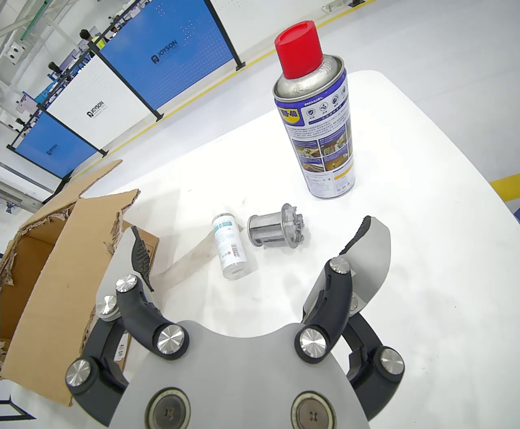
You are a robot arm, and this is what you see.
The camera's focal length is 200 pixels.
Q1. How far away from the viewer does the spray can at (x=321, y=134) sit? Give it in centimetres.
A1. 18.2 cm

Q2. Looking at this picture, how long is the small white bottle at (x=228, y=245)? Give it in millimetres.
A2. 101 mm

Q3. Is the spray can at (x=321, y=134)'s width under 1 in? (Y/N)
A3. N

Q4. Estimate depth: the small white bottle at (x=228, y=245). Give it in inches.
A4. 10.9 in

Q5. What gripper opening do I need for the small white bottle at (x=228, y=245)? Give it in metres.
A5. 0.037 m

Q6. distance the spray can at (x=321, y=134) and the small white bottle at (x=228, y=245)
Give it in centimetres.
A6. 18.2 cm

